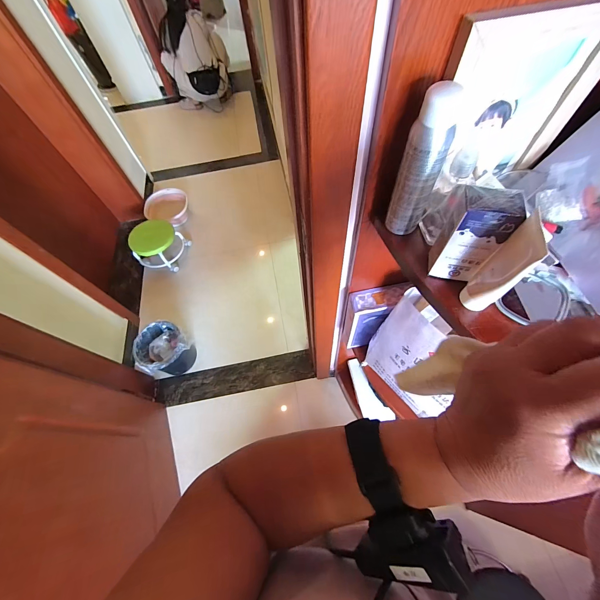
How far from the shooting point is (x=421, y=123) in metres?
0.27

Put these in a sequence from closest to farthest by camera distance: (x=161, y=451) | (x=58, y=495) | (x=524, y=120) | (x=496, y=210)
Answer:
(x=496, y=210) < (x=524, y=120) < (x=58, y=495) < (x=161, y=451)

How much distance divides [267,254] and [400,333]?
4.173ft

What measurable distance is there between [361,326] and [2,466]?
2.734 ft

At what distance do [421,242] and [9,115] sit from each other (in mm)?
1891

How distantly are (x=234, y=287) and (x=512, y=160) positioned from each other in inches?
57.59

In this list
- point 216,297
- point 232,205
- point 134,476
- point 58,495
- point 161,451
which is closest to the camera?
point 58,495

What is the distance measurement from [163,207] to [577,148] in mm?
1943

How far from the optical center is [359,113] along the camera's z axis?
0.29 meters

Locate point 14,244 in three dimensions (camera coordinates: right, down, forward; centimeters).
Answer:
(-99.6, -19.3, 97.2)

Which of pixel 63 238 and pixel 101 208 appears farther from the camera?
pixel 101 208

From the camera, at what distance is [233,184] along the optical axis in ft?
6.21

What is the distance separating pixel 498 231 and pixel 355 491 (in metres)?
0.26

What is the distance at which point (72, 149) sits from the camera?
149.9 centimetres

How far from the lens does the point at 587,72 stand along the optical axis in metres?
0.28

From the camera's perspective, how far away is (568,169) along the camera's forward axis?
1.058 feet

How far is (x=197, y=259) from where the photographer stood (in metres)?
1.74

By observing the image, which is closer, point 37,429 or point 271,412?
point 37,429

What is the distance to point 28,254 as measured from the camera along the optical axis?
1.02 metres

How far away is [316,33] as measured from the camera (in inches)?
9.18

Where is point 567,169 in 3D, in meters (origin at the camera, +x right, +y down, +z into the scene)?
(0.311, -0.152, 0.324)

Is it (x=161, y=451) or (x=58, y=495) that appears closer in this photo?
(x=58, y=495)

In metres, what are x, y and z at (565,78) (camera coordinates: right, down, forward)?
(0.274, -0.229, 0.288)
